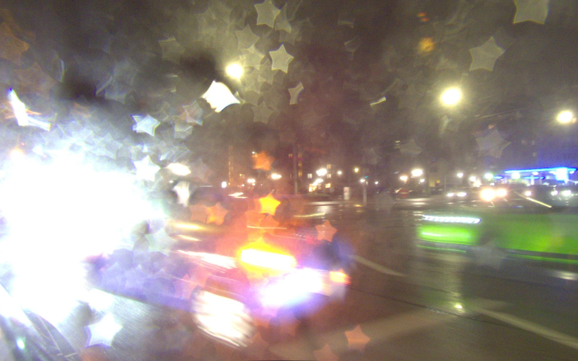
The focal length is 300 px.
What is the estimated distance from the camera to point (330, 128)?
75728mm

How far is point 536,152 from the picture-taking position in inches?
2796

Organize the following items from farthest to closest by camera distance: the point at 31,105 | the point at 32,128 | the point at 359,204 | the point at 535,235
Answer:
the point at 32,128
the point at 359,204
the point at 31,105
the point at 535,235

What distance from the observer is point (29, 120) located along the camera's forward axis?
33.4m

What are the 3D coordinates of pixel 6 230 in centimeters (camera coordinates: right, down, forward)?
(-1027, 185, 1109)

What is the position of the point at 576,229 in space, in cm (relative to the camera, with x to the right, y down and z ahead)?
(391, 65, 403)

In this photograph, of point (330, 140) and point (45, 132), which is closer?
point (45, 132)

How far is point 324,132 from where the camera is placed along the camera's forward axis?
220 ft

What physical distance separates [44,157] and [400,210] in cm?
4677

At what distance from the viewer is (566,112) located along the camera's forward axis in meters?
77.0

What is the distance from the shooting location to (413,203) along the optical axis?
2012 cm

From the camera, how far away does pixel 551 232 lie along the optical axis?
429 centimetres

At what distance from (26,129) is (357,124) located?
190 feet

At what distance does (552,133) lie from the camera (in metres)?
74.3

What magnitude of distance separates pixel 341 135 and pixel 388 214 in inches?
1892

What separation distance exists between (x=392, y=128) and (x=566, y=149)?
53.8 m

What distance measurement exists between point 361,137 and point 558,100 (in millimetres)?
47418

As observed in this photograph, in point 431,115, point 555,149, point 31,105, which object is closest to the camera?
point 31,105

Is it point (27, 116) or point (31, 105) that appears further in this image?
point (27, 116)

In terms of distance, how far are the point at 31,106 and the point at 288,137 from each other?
156 ft

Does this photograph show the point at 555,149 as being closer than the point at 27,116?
No

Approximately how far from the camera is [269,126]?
211 feet

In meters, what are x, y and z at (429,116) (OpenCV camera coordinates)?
(21.68, -9.18, 44.84)
